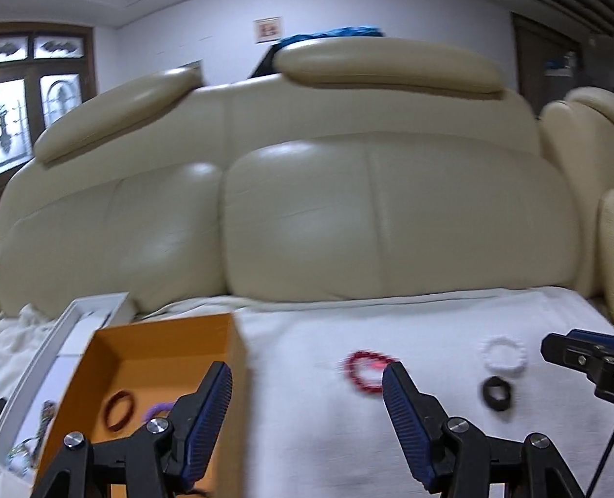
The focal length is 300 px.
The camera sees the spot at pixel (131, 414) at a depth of 24.7 cm.
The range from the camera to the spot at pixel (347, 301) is 41.4 cm.
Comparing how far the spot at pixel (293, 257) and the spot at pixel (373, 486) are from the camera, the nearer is the spot at pixel (373, 486).
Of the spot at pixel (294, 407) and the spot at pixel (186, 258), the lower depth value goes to the spot at pixel (294, 407).
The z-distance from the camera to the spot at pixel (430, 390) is 25.7 cm.
